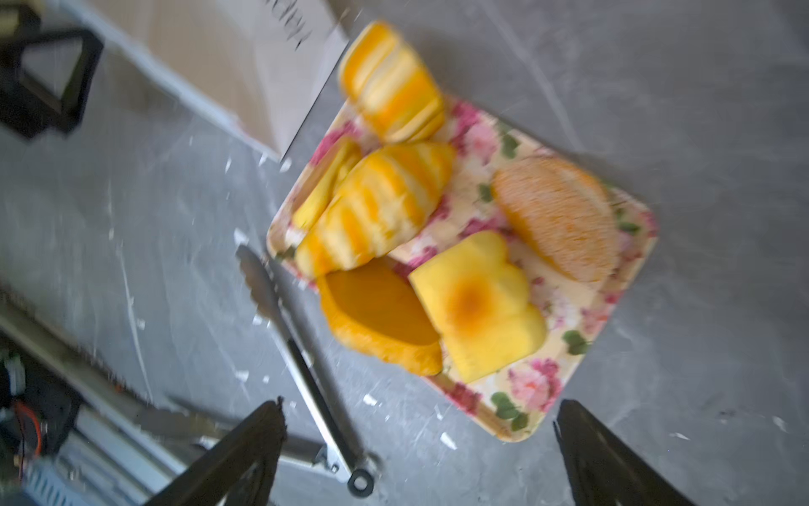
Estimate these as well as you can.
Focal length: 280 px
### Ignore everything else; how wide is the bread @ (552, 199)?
~2.7 inches

